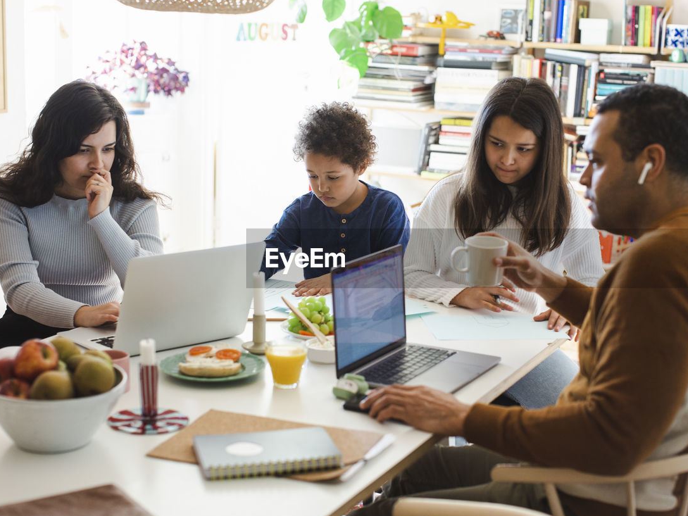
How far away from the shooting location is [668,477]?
1.25 meters

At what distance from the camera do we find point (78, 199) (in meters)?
2.28

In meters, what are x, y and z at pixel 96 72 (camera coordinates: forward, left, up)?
(3.87, 1.17, 0.88)

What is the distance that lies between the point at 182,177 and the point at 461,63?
1683mm

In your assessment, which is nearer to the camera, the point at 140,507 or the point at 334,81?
the point at 140,507

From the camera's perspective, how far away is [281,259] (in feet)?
8.58

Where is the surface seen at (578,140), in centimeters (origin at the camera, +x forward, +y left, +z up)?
(391, -114, 57)

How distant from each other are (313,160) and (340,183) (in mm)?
107

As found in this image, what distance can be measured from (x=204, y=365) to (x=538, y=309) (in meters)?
1.14

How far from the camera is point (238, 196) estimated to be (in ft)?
15.5

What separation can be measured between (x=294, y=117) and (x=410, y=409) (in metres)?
3.36

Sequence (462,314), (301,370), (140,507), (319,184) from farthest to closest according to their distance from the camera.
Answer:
(319,184), (462,314), (301,370), (140,507)

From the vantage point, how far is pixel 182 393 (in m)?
1.51

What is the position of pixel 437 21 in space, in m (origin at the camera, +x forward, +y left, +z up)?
(4.10, -0.47, 1.20)

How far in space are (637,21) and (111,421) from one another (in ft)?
10.4

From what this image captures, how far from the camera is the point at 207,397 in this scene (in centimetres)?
150

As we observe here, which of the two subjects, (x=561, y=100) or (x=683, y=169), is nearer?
(x=683, y=169)

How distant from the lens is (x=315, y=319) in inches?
71.9

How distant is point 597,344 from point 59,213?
5.02ft

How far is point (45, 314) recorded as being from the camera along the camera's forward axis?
80.3 inches

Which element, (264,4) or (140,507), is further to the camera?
(264,4)

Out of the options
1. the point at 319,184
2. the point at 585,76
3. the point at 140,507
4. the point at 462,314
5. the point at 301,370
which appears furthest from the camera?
the point at 585,76

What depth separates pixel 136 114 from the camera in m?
4.08
